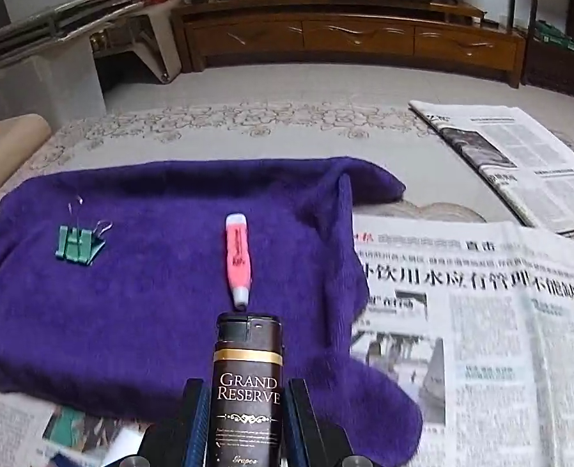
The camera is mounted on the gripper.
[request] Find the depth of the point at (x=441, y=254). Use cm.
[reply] Estimated at 28.3 cm.
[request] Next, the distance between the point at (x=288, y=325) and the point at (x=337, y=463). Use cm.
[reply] I'd say 16.6 cm.
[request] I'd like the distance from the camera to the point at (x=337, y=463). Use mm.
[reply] Its depth is about 72 mm.
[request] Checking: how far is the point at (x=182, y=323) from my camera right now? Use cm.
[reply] 24.3 cm or so.
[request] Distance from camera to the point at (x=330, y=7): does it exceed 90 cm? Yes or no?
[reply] Yes.
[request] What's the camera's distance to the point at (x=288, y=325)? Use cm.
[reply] 23.8 cm.
